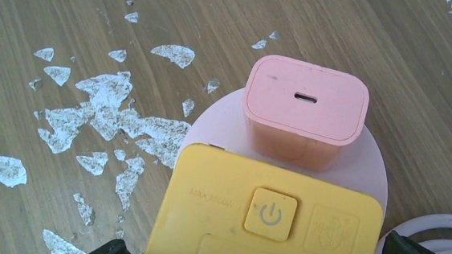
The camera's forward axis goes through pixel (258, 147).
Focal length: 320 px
### What is the position of the yellow cube adapter in inches, measured from the camera along the axes x right, y down, z forward?
(0.0, 1.0, 3.2)

